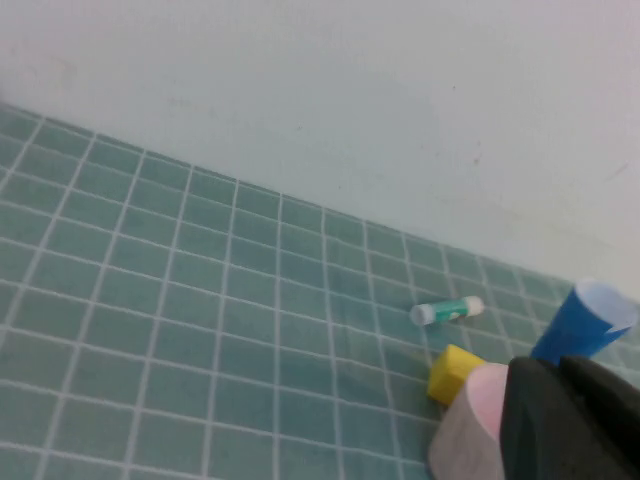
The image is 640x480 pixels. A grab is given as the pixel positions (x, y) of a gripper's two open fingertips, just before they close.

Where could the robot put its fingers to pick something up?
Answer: [[436, 300], [458, 331]]

